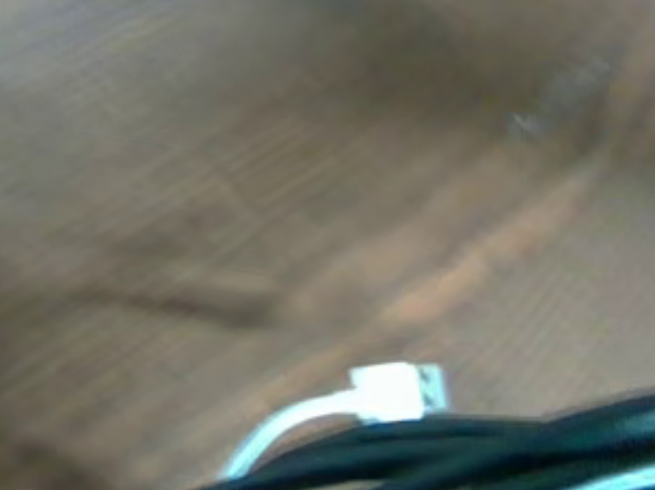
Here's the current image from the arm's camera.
> From the camera, how far is the spot at pixel <610, 227> (cm)?
About 33.7 cm
> How far from the camera would you say the spot at pixel <104, 301> is (cm)?
About 23.8 cm
> Report the depth value at the spot at pixel <55, 63>. Answer in cm.
About 27.4 cm
> How far away does the spot at pixel <634, 191> sit from the point where this was shot (cm)?
About 35.2 cm
> Farther one, the spot at pixel <589, 389> or the spot at pixel <143, 365>?
The spot at pixel <589, 389>
> Quick one: depth of the spot at pixel <236, 365> (cm)?
About 24.6 cm
> Checking: how far is the spot at pixel <634, 191> from the spot at pixel <589, 389> (cm)?
About 10.7 cm
> What's the distance between the spot at pixel <104, 301> and the spot at pixel <143, 365> (cm)?
About 2.7 cm
